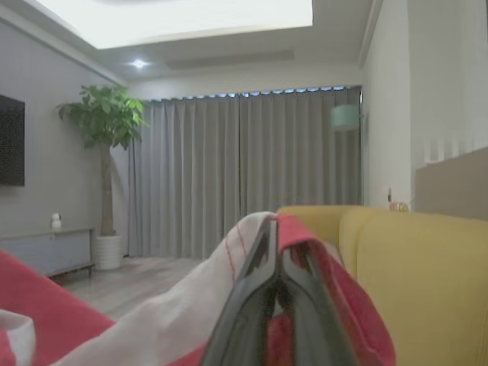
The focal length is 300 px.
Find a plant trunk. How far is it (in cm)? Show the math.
Pixel: (106, 231)
Edge pixels: (106, 143), (107, 235)
Apparent size = √((107 - 106)² + (235 - 143)²) = 92 px
Actual size ≈ 103.5 cm
Distance from the camera = focal length × actual size / apparent size = 300 × 103.5 / 92 = 337.5 cm
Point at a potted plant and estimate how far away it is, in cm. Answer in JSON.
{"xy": [106, 117], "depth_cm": 314.4}
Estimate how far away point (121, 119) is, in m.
3.25
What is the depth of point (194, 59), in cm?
363.4
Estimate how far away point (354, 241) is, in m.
1.55
